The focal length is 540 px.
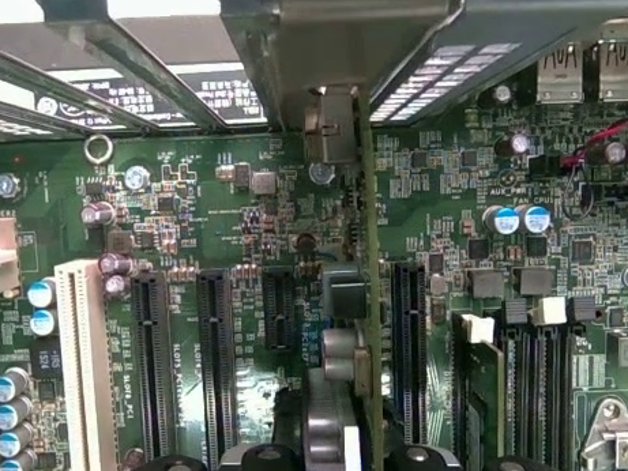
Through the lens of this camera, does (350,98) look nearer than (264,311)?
Yes

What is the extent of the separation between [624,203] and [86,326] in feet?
0.565

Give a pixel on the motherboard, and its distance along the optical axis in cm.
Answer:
[205,219], 17.0 cm

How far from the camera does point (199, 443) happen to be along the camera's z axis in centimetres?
17.4

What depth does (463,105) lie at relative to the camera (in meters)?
0.169

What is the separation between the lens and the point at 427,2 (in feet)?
0.203

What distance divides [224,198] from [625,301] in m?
0.134

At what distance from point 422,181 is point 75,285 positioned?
11.1 centimetres

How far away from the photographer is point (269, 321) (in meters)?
0.166

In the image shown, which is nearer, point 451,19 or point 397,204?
point 451,19

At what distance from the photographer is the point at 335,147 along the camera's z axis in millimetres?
121

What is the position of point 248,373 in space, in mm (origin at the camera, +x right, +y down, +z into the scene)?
(-21, 45, 174)

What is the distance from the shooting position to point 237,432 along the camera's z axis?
175 mm

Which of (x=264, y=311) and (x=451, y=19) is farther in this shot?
(x=264, y=311)

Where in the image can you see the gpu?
(364, 316)

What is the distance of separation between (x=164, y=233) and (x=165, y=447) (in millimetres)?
69

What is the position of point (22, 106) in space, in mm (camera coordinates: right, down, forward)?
(-64, -28, 115)

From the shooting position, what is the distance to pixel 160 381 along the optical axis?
0.559ft

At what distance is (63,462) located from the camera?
0.174 metres
